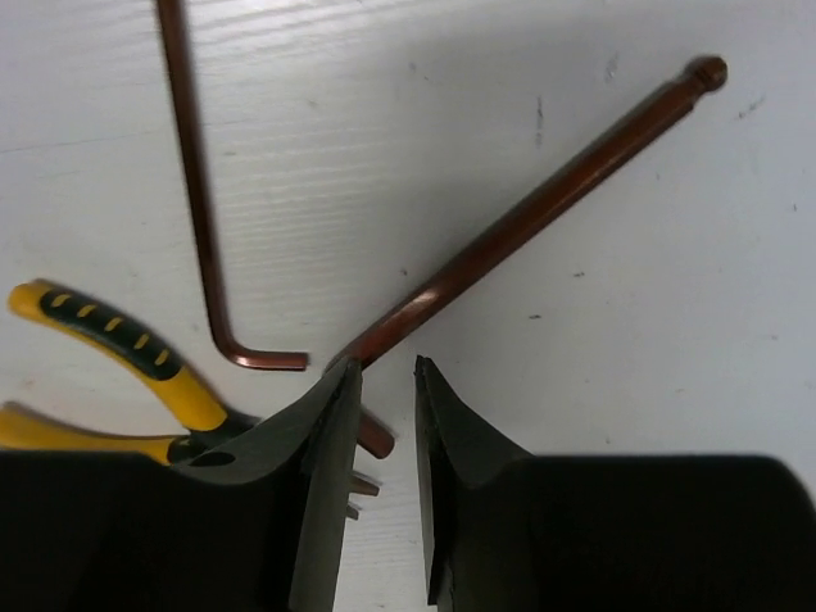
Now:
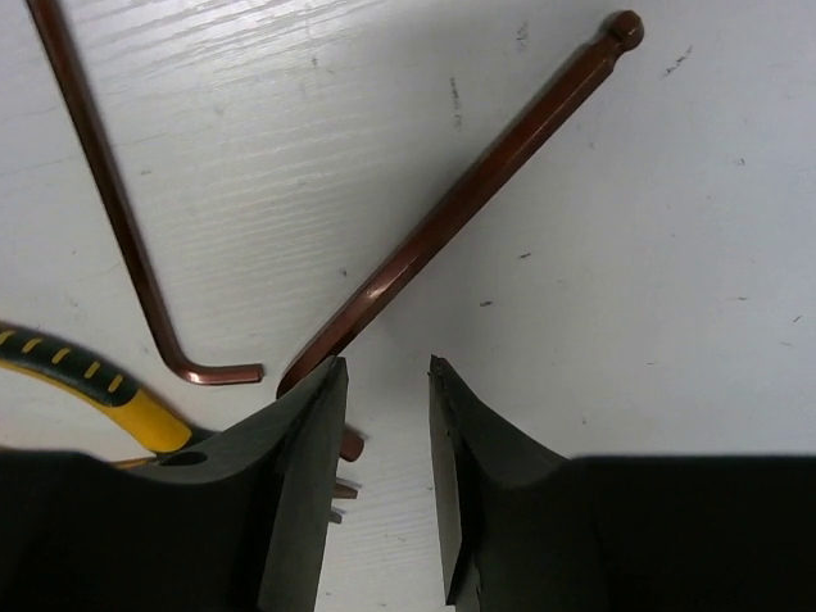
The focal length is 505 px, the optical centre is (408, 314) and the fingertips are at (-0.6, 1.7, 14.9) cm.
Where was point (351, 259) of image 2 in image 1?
[413, 260]
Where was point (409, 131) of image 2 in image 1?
[491, 144]
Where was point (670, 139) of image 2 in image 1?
[732, 179]
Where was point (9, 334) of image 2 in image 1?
[66, 297]
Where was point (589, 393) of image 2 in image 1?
[616, 413]
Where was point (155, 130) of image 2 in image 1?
[247, 114]
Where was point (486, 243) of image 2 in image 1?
[545, 259]
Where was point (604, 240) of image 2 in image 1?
[655, 268]
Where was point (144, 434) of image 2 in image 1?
[182, 410]
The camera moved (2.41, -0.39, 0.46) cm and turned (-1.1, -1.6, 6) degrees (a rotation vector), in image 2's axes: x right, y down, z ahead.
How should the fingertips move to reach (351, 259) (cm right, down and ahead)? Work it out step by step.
Same point in image 1: (413, 260)
Lens distortion: small
Without the rotation = (413, 260) rotated by (1.1, 1.6, -6) degrees = (421, 249)
Shift in x = 421 - 351 = 70 px
Pixels from centre = 421 - 408 = 13 px
Depth = (focal length · move right - pixels from centre · move ahead) / shift = (505 · 2.41 - 13 · 0.46) / 70 = (1217.05 - 5.98) / 70 = 1211.07 / 70 = 17.3 cm
Right of the camera = (x - centre x) · depth / focal length = (351 - 408) · 17.3 / 505 = -2.0 cm
Down from the camera = (y - centre y) · depth / focal length = (259 - 314) · 17.3 / 505 = -1.9 cm
From the fingertips = (right, down, depth) - fingertips = (-2.0, -1.9, 17.3) - (-0.6, 1.7, 14.9) = (-1.4, -3.6, 2.4) cm
Between the fingers? no
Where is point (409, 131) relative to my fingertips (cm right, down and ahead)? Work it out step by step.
Same point in image 1: (491, 144)
Lens distortion: small
Without the rotation = (491, 144) rotated by (1.1, 1.6, -6) degrees = (487, 124)
Shift in x = 487 - 409 = 78 px
Pixels from centre = 487 - 408 = 79 px
Depth = (focal length · move right - pixels from centre · move ahead) / shift = (505 · 2.41 - 79 · 0.46) / 78 = (1217.05 - 36.34) / 78 = 1180.71 / 78 = 15.1 cm
Right of the camera = (x - centre x) · depth / focal length = (409 - 408) · 15.1 / 505 = 0.0 cm
Down from the camera = (y - centre y) · depth / focal length = (131 - 314) · 15.1 / 505 = -5.5 cm
From the fingertips = (right, down, depth) - fingertips = (0.0, -5.5, 15.1) - (-0.6, 1.7, 14.9) = (0.6, -7.2, 0.2) cm
Between the fingers? no
